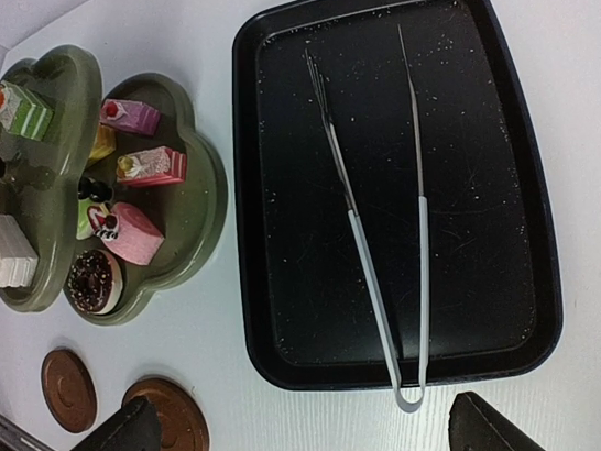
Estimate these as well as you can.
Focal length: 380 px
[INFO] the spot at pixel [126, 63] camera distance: 421 millimetres.
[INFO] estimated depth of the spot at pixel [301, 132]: 324 millimetres.
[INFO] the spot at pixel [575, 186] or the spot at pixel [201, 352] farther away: The spot at pixel [201, 352].
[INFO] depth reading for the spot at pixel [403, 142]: 293 millimetres.
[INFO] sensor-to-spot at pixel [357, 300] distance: 290 millimetres.
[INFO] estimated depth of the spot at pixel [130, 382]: 358 millimetres.
